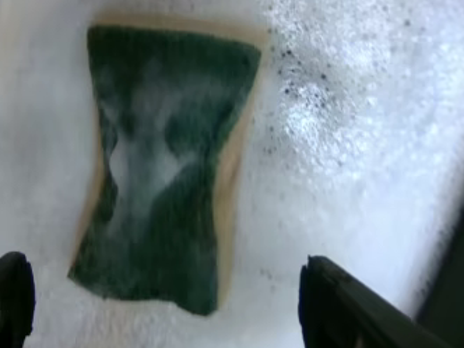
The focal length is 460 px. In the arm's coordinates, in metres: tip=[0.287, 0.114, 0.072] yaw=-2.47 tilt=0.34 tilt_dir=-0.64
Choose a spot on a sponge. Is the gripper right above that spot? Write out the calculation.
Sponge: pixel (165, 165)
Spot straight below the gripper: (177, 208)
Offset right in the picture ≈ -0.004 m
Offset up in the picture ≈ 0.013 m
Picture right, in the arm's axes = (cos(yaw), sin(yaw)) = (cos(-2.47), sin(-2.47)) = (-0.783, -0.622)
Picture up, in the arm's axes = (-sin(yaw), cos(yaw)) = (0.622, -0.783)
Move = offset right × picture right + offset up × picture up = -0.004 × (-0.783, -0.622) + 0.013 × (0.622, -0.783) = (0.011, -0.008) m
Goal = tip + move = (0.287, 0.114) + (0.011, -0.008) = (0.298, 0.106) m
Distance to move = √(0.011² + (-0.008)²) = 0.014 m
Lined up (within 0.02 m)? 0.014 < 0.02, so yes
